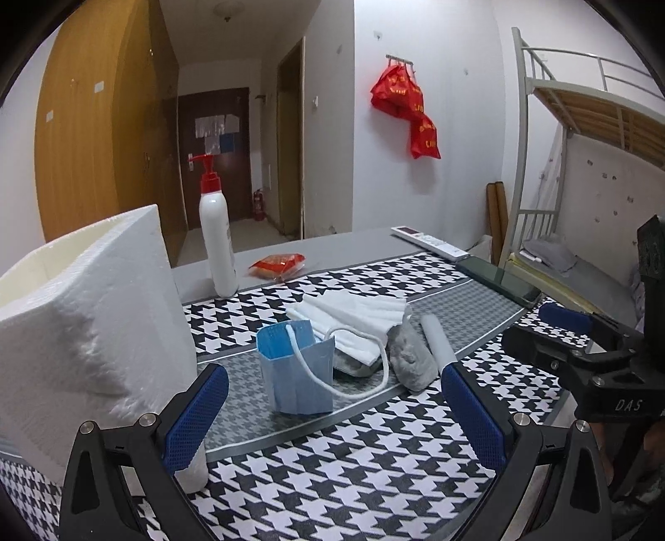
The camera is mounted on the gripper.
- Let me know whether the phone located at [498, 279] is farther from the camera than 90 centimeters. Return JSON.
- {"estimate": false}
- Estimate the distance from the camera to the white cloth located at [353, 320]. In centimetres, please. A rough figure will do. Return JSON.
- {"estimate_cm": 24}
- What is the distance between the camera and the folded blue face mask located at [297, 370] in centimetres? A rough figure will do. Return JSON.
- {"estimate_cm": 14}
- Depth of the white pump bottle located at [216, 232] from the viewer in centimetres? A rough figure will do. Return JSON.
- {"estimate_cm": 30}
